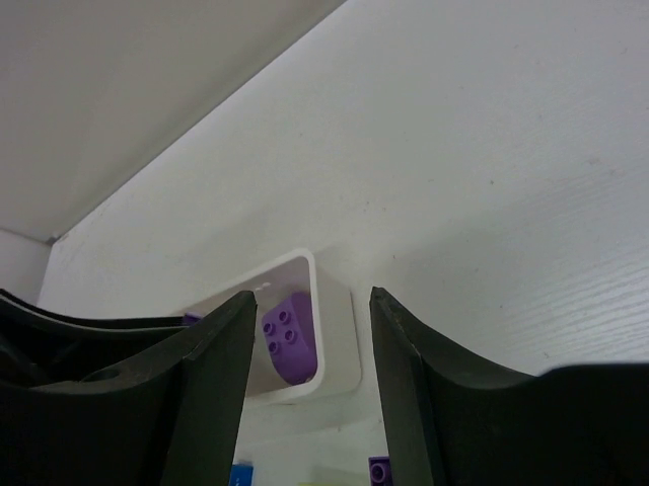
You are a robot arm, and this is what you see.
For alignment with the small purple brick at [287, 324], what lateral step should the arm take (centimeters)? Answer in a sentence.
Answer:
My estimate is 2.3 cm to the left.
